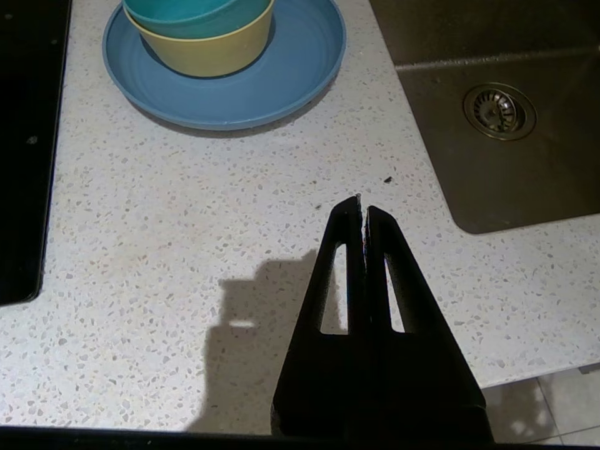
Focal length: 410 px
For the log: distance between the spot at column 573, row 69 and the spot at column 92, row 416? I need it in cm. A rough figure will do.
roughly 82 centimeters
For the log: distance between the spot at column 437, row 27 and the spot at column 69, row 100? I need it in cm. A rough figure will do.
roughly 51 centimeters
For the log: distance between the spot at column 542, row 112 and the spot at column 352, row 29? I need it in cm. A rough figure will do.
roughly 41 centimeters
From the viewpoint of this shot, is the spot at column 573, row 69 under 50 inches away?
yep
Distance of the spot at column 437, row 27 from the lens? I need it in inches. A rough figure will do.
roughly 24 inches
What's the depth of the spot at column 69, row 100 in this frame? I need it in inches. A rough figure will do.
roughly 14 inches
